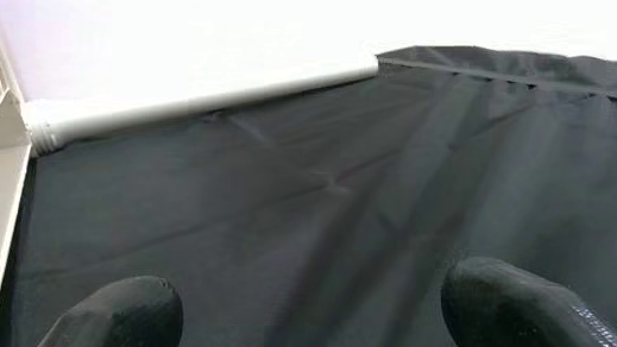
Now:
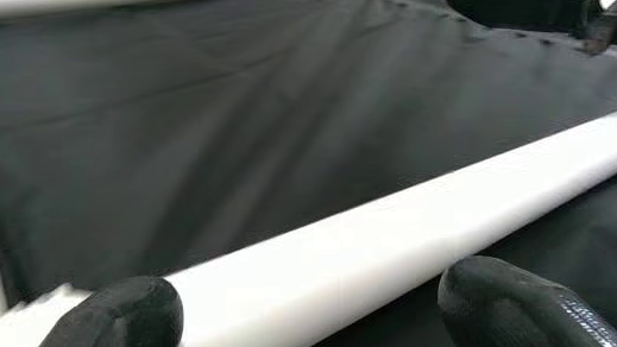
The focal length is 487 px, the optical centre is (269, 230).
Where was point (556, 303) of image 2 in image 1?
on the gripper
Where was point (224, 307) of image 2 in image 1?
out of view
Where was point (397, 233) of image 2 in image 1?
out of view
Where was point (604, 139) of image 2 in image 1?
out of view
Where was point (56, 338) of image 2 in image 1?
on the gripper
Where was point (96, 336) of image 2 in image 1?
on the gripper
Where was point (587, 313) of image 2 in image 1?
on the gripper
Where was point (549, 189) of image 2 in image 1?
out of view
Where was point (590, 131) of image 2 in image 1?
out of view
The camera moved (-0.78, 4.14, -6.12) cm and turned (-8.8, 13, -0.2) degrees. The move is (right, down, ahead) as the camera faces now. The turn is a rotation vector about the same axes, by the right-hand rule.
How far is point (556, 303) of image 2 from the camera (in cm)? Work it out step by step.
Match in image 1: it moves with the camera, so can't triangulate
Depth by eye ≈ 7.3 cm
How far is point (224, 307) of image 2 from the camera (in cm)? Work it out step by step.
Match in image 1: out of view, so can't triangulate
Depth by eye ≈ 12.0 cm
